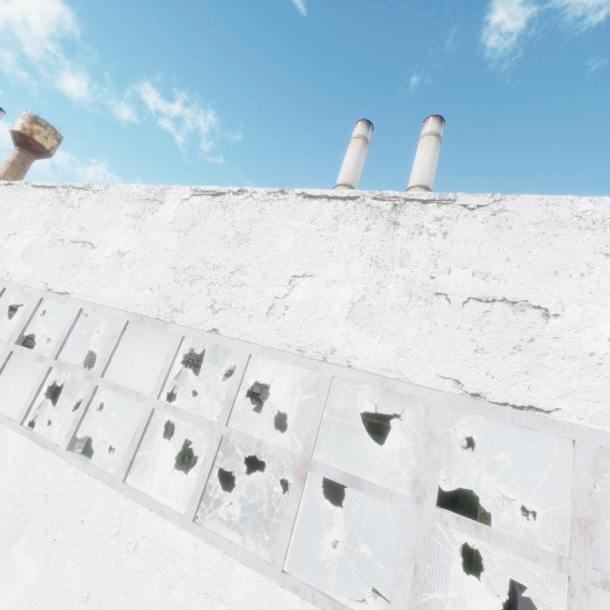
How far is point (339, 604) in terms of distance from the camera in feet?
10.4

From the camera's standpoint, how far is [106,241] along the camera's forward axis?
643 centimetres

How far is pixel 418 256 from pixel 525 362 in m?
1.78

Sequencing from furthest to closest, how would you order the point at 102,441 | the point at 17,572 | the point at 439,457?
the point at 102,441 > the point at 17,572 > the point at 439,457

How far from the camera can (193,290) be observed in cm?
523

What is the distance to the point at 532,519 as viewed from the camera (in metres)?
9.82

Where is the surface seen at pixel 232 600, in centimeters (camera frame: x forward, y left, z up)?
(343, 82, -332)

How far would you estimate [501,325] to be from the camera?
11.8 ft

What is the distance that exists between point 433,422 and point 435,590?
34.6ft

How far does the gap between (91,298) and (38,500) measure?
11.0 feet

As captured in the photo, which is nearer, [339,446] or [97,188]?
[97,188]

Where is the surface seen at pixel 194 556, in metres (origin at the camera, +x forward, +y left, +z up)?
(3.71, 1.34, -3.05)

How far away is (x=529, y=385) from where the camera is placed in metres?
3.31

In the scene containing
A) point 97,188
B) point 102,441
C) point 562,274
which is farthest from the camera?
point 102,441

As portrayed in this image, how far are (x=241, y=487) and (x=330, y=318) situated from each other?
12879mm

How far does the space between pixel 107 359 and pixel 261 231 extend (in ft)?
11.5

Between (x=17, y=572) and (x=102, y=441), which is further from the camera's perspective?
(x=102, y=441)

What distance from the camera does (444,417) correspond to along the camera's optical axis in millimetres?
3473

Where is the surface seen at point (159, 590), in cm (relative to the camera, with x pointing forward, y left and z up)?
(369, 176, -345)

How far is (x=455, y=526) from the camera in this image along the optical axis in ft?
10.2

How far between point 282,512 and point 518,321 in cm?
919

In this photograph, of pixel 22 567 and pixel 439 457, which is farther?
pixel 22 567

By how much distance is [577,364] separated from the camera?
10.7 feet
